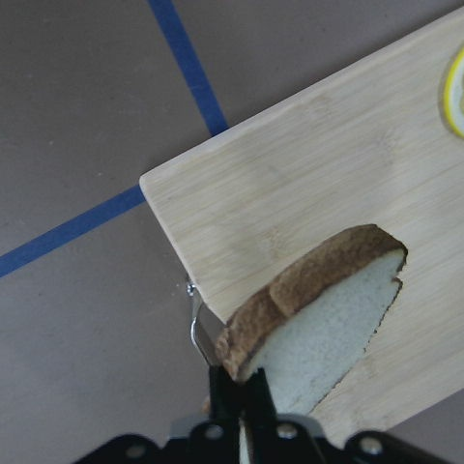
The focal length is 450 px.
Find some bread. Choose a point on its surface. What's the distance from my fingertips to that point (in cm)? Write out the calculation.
Where the fingertips would meet: at (236, 393), depth: about 16.0 cm
Bread: at (307, 326), depth: about 15.2 cm
Ahead = object depth - fingertip depth = 15.2 - 16.0 = -0.8 cm
Right of the fingertips: about 2.4 cm
Down from the fingertips: about -2.6 cm
Distance = sqrt(ahead^2 + right^2 + down^2) = sqrt((-0.8)^2 + 2.4^2 + (-2.6)^2) = 3.6 cm
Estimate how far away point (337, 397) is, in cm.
28.9
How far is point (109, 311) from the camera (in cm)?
25.0
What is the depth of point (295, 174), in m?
0.226
